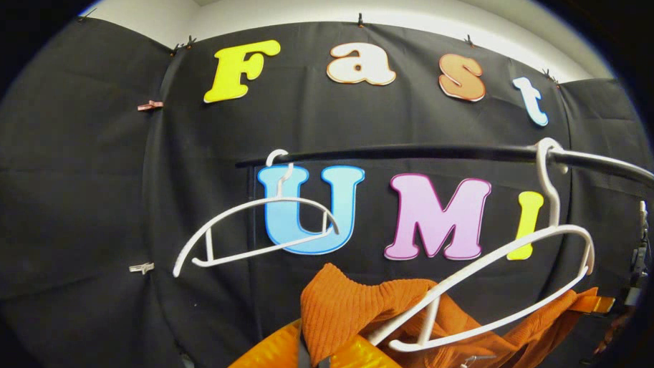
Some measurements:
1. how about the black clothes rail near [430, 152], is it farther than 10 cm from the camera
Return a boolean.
true
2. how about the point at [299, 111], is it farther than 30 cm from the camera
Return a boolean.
true
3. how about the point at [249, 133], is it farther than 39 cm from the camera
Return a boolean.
true
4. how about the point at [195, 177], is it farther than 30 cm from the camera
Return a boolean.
true
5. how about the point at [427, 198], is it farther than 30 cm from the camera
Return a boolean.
true
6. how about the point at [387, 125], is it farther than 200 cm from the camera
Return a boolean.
false
